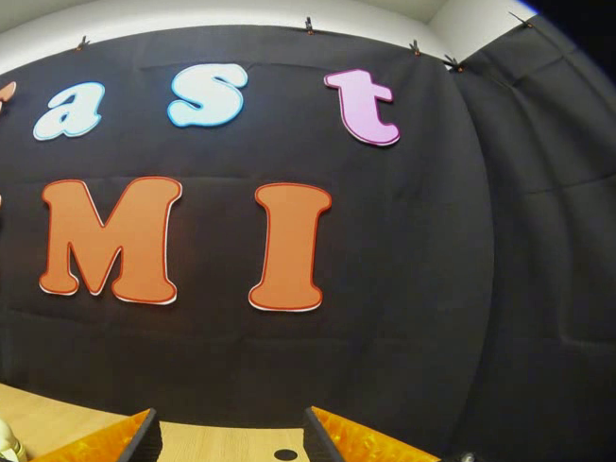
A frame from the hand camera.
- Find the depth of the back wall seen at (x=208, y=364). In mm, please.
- roughly 555 mm
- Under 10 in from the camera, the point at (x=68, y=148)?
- no
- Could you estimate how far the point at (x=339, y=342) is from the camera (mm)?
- roughly 619 mm
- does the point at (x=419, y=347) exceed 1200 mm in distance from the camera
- no
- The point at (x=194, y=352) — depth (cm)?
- roughly 55.2 cm
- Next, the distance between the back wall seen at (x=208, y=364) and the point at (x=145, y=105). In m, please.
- roughly 0.674 m
